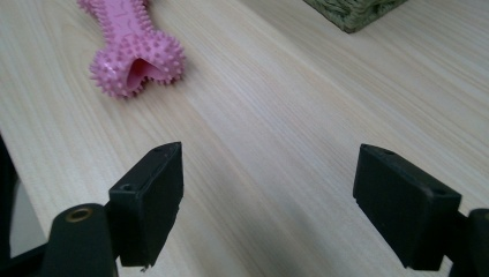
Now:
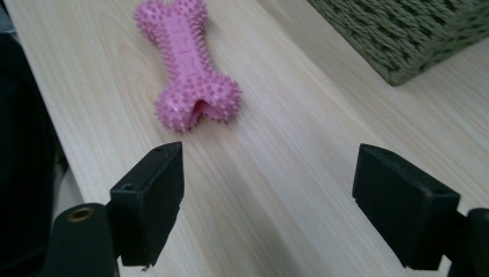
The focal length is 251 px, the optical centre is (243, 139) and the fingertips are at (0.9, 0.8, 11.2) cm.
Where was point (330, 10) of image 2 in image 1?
out of view
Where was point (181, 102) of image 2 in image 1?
[115, 60]
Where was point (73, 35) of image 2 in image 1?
[12, 20]
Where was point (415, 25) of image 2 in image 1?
out of view
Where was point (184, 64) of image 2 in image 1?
[120, 26]
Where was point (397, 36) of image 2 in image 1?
out of view
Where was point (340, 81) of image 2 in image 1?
[293, 34]
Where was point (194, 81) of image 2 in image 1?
[130, 40]
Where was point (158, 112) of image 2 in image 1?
[93, 75]
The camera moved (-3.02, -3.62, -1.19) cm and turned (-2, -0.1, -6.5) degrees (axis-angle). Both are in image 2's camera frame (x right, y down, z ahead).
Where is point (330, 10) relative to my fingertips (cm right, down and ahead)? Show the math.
Match in image 1: out of view, so can't triangulate
Depth ≈ 22.3 cm
Right of the camera = (x − centre x) × depth ÷ focal length = (330 − 243) × 22.3 ÷ 251 = 7.7 cm
Down from the camera = (y − centre y) × depth ÷ focal length = (10 − 139) × 22.3 ÷ 251 = -11.5 cm
Offset = (right, down, depth) − fingertips = (7.7, -11.5, 22.3) − (0.9, 0.8, 11.2) = (6.8, -12.3, 11.1) cm
Is that point where the fingertips would close? no
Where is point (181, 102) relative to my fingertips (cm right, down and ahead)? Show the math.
Match in image 1: (115, 60)
Lens distortion: small
Without the rotation = (115, 60) rotated by (2, 0.1, 6.5) degrees = (124, 36)
Parallax in y = 36 − 102 = -66 px
Pixels from centre = 36 − 139 = -103 px
Depth = (focal length × move down − pixels from centre × move ahead) ÷ parallax = (251 × (-3.62) − (-103) × (-1.19)) ÷ (-66) = (-908.62 − 122.57) ÷ (-66) = -1031.19 ÷ (-66) = 15.6 cm
Right of the camera = (x − centre x) × depth ÷ focal length = (181 − 243) × 15.6 ÷ 251 = -3.9 cm
Down from the camera = (y − centre y) × depth ÷ focal length = (102 − 139) × 15.6 ÷ 251 = -2.3 cm
Offset = (right, down, depth) − fingertips = (-3.9, -2.3, 15.6) − (0.9, 0.8, 11.2) = (-4.8, -3.1, 4.4) cm
Is that point where the fingertips would close? no
